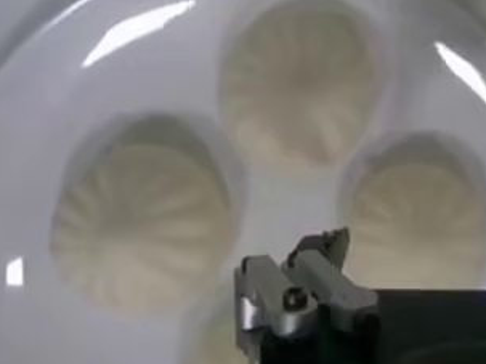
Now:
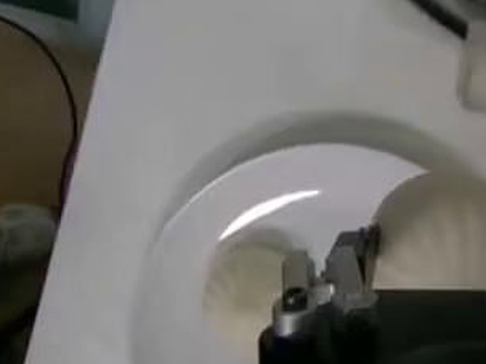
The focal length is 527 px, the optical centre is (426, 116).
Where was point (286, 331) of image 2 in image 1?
on the gripper
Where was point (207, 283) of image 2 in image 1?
[56, 218]
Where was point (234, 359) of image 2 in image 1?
[135, 336]
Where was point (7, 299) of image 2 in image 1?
out of view
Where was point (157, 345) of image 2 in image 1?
out of view
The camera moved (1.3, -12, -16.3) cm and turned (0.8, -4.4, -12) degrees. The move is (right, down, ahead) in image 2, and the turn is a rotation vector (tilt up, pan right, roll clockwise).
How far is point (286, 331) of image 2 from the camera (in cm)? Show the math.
Same point in image 1: it moves with the camera, so can't triangulate
Estimated depth ≈ 14.3 cm
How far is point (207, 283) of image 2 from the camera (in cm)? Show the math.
Same point in image 1: (56, 218)
Lens distortion: small
With the camera's turn undone = (56, 218) rotated by (-0.8, 4.4, 12) degrees = (100, 149)
Disparity in y = 149 - 283 = -134 px
Pixels from centre = 149 - 116 = 33 px
Depth = (focal length · move down - pixels from centre · move ahead) / disparity = (527 · (-12) - 33 · (-16.3)) / (-134) = (-6324 - (-537.9)) / (-134) = -5786.1 / (-134) = 43.2 cm
